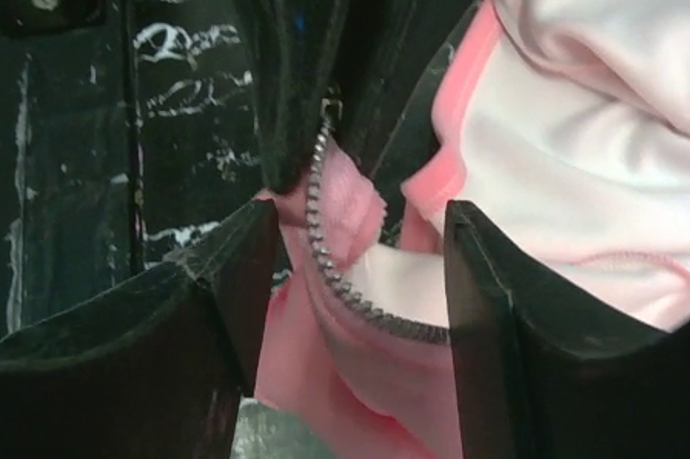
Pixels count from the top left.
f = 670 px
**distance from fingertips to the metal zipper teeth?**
Distance is 0.6 inches.

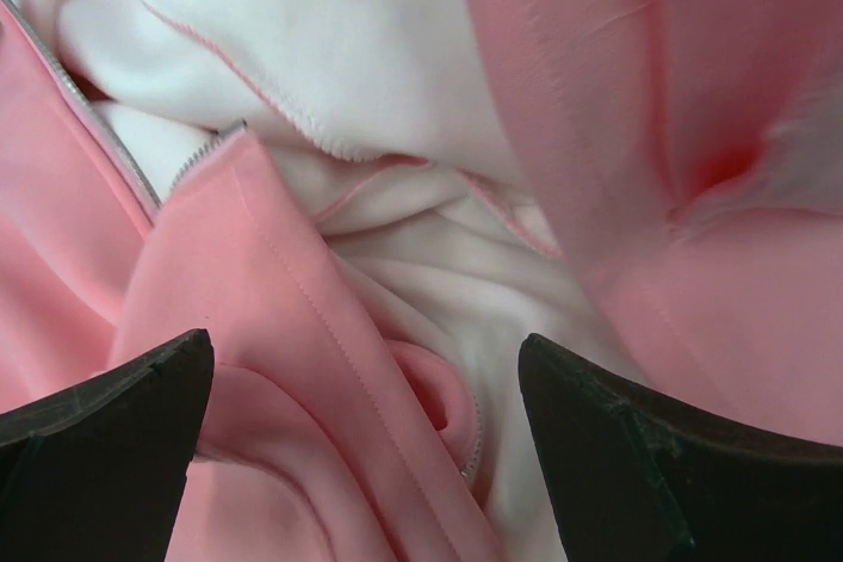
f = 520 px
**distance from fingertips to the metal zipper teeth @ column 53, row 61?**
Distance is 6.7 inches.

